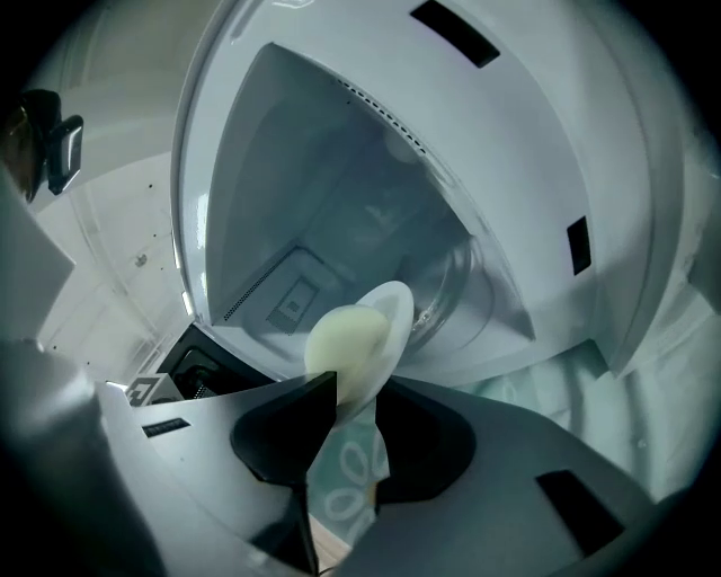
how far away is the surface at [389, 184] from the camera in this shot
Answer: 270 mm
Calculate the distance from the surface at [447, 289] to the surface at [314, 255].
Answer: 313 mm
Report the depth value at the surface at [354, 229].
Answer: 346 mm
